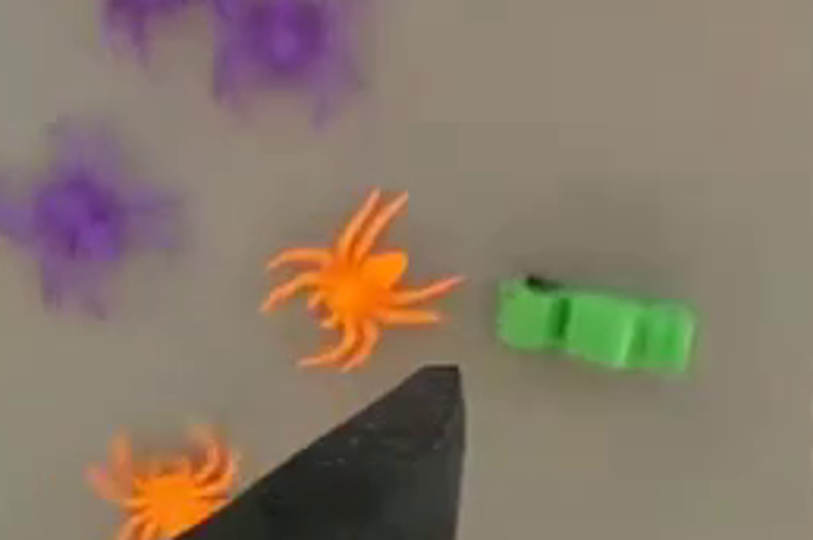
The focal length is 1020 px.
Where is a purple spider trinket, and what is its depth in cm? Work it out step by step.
Pixel: (290, 17)
Edges: (222, 32), (353, 36)
Apparent size = √((353 - 222)² + (36 - 32)²) = 131 px
True size ≈ 2.2 cm
Depth = focal length · true size / apparent size = 1020 · 2.2 / 131 = 17.1 cm
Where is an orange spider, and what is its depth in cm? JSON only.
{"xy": [353, 280], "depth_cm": 17.6}
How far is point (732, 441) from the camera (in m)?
0.19
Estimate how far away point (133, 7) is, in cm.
16.8
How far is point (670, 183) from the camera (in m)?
0.18
